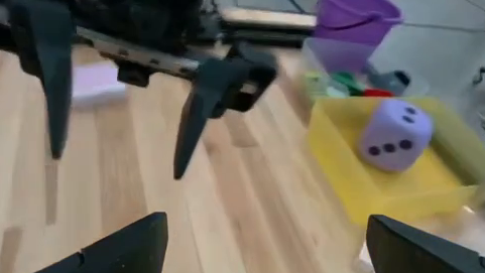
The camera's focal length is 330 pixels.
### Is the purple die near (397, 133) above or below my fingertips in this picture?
Above.

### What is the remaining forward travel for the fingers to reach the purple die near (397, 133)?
0.339 m.

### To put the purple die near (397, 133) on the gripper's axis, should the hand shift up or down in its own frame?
Down.

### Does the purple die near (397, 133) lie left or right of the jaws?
Right.

